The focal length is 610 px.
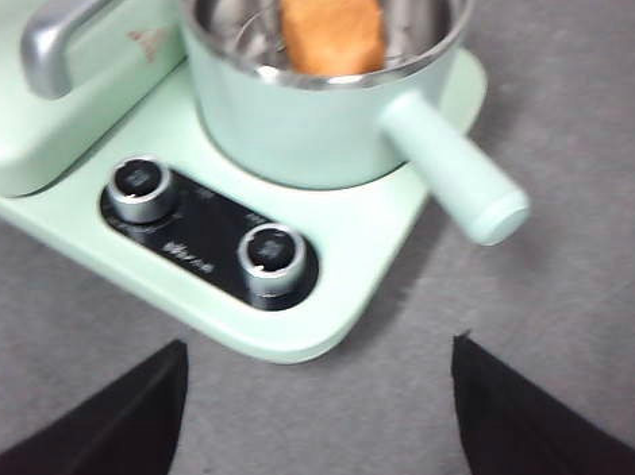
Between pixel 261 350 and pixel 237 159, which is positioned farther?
pixel 237 159

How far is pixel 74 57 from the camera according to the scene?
0.342 meters

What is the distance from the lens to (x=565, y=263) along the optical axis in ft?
1.302

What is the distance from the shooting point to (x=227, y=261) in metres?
0.324

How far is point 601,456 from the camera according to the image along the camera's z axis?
79 mm

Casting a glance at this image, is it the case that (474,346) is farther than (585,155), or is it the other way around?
(585,155)

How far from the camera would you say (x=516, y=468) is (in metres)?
0.092

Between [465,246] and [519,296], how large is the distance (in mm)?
46

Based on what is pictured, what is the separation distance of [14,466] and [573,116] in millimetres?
469

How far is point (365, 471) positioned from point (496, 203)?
6.26 inches

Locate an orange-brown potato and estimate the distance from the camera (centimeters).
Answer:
[333, 15], 31.1 centimeters

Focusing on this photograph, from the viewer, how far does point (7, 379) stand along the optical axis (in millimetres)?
346

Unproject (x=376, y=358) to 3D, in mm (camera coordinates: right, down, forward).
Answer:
(34, 71, 360)

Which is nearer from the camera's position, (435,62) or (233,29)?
(435,62)

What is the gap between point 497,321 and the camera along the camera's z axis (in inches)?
14.73

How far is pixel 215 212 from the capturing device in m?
0.341

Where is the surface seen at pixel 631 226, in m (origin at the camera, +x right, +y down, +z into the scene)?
(0.212, -0.008, 0.414)

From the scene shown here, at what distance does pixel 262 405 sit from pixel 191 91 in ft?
0.657
